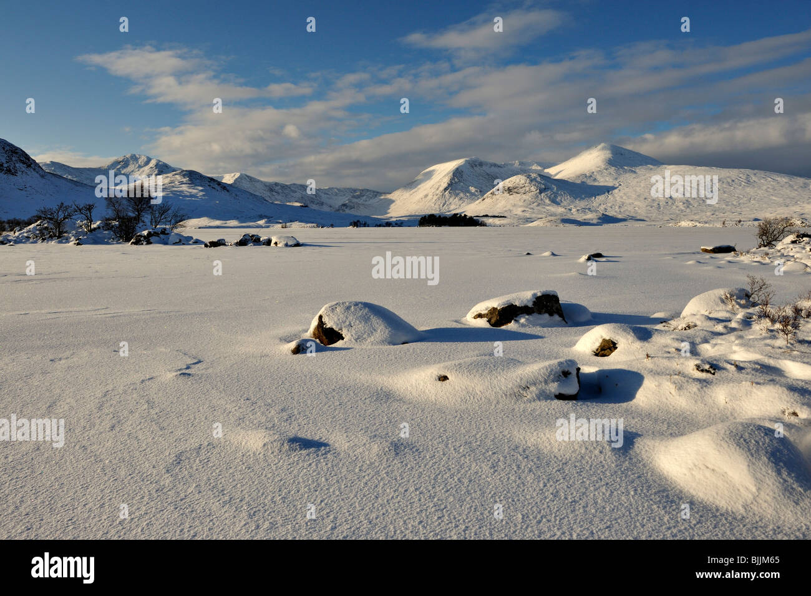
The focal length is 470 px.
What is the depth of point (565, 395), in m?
3.54
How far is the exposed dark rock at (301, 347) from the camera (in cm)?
487.9
